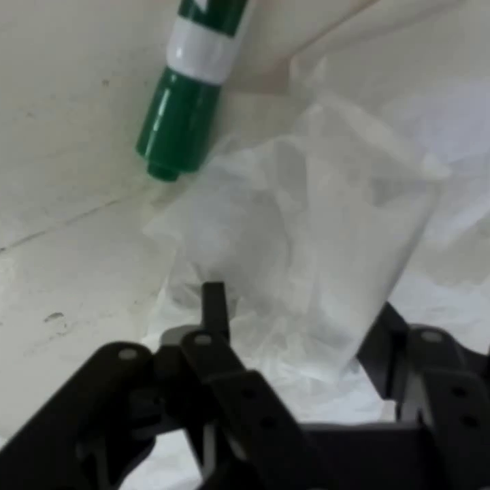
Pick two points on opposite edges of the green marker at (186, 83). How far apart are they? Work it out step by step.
Real span ≈ 1.6 cm
Edges: (161, 76), (221, 94)
Apparent span = √((221 − 161)² + (94 − 76)²) = 63 px
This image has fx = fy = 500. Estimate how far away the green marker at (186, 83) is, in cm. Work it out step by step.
Depth = focal length × real span / apparent span = 500 × 1.6 / 63 = 12.7 cm
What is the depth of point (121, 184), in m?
0.15
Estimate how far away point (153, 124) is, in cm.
12.7
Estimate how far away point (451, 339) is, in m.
0.13
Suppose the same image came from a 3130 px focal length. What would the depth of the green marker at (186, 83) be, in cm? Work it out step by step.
Depth = focal length × real span / apparent span = 3130 × 1.6 / 63 = 79.5 cm
